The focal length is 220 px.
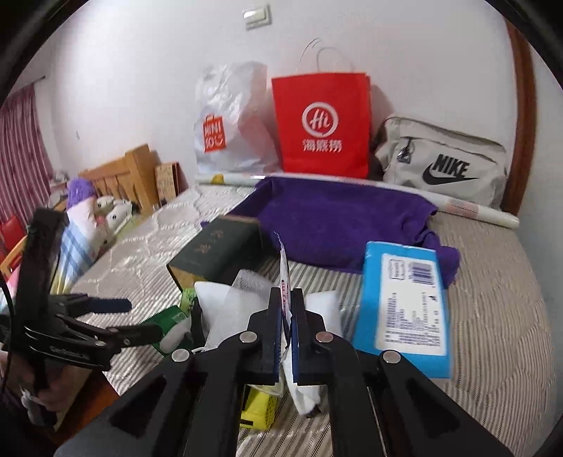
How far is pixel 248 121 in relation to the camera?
48.2cm

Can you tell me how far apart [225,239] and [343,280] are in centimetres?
16.2

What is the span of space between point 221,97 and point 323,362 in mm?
593

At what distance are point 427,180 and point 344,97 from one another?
258mm

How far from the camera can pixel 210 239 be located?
27.0 centimetres

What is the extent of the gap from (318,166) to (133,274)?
1.580 ft

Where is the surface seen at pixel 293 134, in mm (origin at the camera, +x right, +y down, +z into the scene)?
(19, -261, 497)

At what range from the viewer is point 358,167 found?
0.48 meters

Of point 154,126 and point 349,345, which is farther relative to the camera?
point 154,126

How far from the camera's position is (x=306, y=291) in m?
0.27

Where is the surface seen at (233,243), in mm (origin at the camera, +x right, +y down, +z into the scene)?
(-65, 5, 260)

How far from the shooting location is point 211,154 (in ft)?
1.77

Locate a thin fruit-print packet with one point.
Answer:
(284, 270)

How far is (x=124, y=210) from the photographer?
3.347 ft

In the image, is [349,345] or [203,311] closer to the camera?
[349,345]

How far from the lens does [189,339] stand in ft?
0.59

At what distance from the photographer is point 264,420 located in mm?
129

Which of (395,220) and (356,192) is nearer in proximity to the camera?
(395,220)
